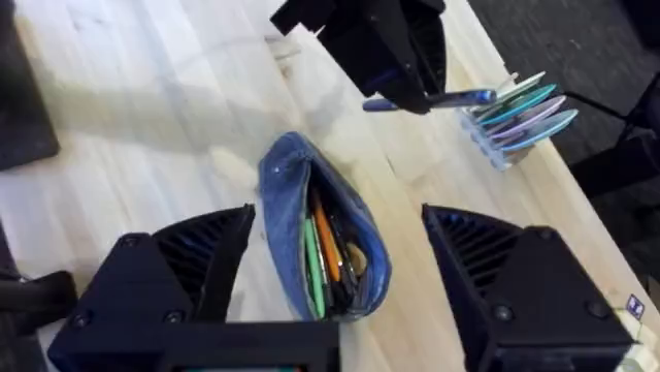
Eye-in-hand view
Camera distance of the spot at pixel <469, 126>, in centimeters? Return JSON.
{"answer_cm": 61.0}
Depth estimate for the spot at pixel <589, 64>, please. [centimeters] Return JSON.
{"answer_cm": 216.8}
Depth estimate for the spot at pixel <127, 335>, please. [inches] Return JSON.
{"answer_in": 4.0}
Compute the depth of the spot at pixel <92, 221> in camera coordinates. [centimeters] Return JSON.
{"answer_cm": 41.9}
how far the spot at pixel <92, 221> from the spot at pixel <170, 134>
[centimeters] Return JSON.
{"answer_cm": 13.3}
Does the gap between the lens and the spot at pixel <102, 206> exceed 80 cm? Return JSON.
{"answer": false}
